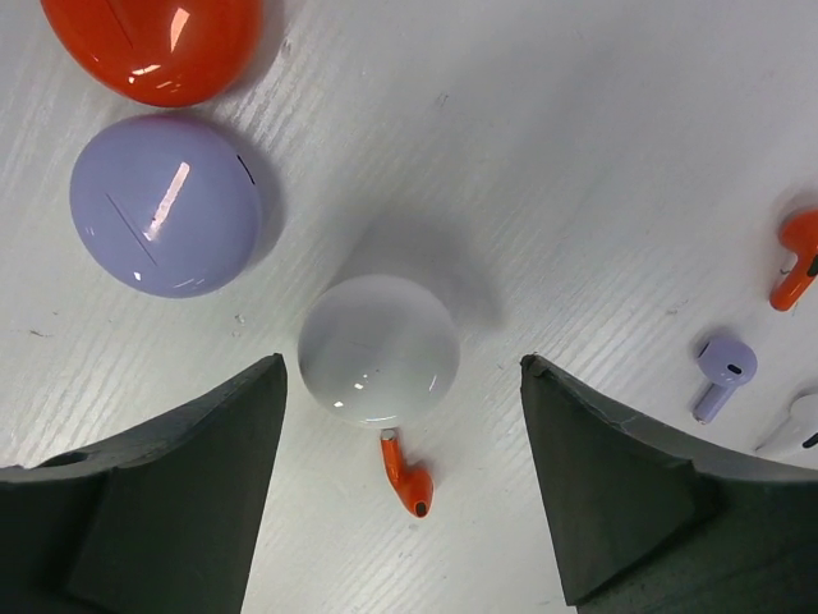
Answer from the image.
Looking at the image, the purple earbud seen at (729, 363) is positioned relative to the red earbud seen at (799, 230) in this vertical direction: down.
On the horizontal axis of the image, the red earbud seen at (799, 230) is positioned relative to the gripper on the right.
Sideways direction for the purple earbud seen at (729, 363) to reach alignment with the gripper, in image terms: left.
